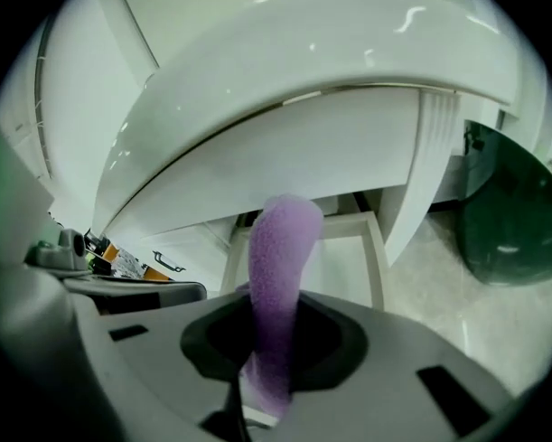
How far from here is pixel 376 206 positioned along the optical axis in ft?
0.665

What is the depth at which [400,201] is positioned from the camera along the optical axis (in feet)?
0.405

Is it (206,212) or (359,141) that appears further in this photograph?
(206,212)

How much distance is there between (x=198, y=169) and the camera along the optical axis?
0.397 ft

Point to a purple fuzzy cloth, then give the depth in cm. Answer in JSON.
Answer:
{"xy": [278, 277], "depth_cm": 8.1}

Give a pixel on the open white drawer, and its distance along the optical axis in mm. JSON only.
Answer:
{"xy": [378, 250], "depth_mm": 154}

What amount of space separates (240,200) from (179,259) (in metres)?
0.353

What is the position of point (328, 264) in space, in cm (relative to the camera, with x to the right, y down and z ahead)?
(9.2, 7.6, 22.4)

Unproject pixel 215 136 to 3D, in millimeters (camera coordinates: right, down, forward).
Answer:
(-50, -70, 96)

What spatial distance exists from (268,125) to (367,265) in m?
0.239

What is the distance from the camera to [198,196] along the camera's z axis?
15.0 centimetres

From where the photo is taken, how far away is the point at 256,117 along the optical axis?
8.3 centimetres

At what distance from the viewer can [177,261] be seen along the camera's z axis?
1.221 ft

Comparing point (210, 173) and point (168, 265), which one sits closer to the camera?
point (210, 173)

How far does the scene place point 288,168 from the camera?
114 mm

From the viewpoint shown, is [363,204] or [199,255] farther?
[199,255]

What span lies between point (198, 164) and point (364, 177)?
15.8 centimetres

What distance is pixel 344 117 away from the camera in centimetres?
7.6

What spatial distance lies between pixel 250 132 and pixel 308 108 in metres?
0.045
